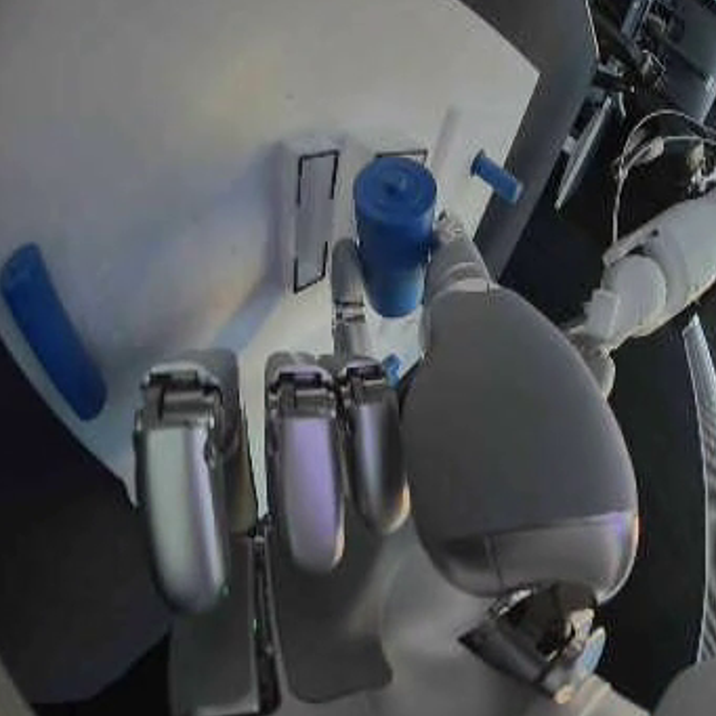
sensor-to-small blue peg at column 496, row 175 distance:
0.181 metres
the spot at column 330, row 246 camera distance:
0.131 metres
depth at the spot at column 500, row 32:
0.122 metres
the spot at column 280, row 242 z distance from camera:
0.123 metres
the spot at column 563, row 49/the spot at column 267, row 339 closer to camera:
the spot at column 267, row 339
